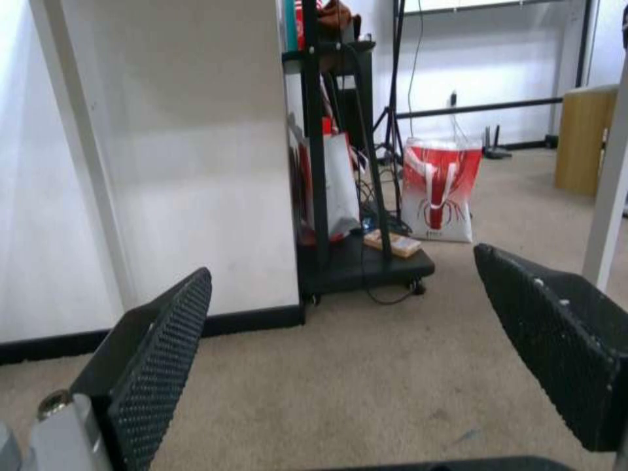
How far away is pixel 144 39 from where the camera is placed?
2.341 feet

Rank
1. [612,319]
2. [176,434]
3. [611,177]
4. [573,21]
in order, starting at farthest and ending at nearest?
[573,21], [611,177], [176,434], [612,319]

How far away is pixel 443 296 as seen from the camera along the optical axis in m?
0.994

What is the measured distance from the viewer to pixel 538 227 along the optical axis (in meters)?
1.398

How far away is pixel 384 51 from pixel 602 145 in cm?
159.1

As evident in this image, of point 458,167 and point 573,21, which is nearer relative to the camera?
point 458,167

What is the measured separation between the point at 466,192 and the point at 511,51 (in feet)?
7.227

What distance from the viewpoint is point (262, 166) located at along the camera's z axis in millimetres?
810

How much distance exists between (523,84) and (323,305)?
2882 millimetres

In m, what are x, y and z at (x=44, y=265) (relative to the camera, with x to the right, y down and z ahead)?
(-0.715, 0.042, 0.826)

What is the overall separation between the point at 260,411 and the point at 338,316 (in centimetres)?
34.2

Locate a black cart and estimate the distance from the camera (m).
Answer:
(354,263), 1.035 m

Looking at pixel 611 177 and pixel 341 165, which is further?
pixel 341 165

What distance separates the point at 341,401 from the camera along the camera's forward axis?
2.230ft

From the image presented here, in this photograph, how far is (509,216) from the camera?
1.526 m

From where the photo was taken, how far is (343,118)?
2659 mm

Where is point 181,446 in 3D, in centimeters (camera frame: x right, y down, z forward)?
(-26.3, 29.7, 62.0)

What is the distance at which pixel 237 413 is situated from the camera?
680 millimetres
